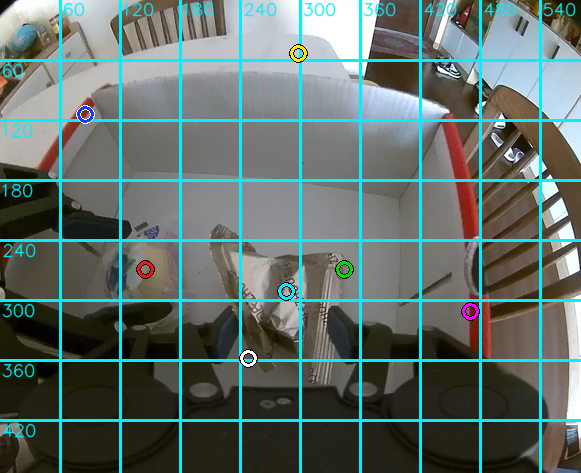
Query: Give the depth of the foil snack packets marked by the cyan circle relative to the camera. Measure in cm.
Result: Approximately 12.9 centimeters.
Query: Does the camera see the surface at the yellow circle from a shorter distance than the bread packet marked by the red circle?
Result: no
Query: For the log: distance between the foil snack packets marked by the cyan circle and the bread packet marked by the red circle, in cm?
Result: 9.4 centimeters
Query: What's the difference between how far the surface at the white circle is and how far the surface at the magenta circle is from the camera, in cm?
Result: Close to 7.8 centimeters.
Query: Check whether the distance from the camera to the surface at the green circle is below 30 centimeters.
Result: yes
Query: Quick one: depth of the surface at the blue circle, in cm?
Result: That's 15.2 centimeters.
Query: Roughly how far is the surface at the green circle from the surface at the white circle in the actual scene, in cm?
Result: That's roughly 9.4 centimeters.
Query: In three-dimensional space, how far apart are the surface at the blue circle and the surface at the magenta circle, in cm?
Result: About 27.9 centimeters, straight-line.
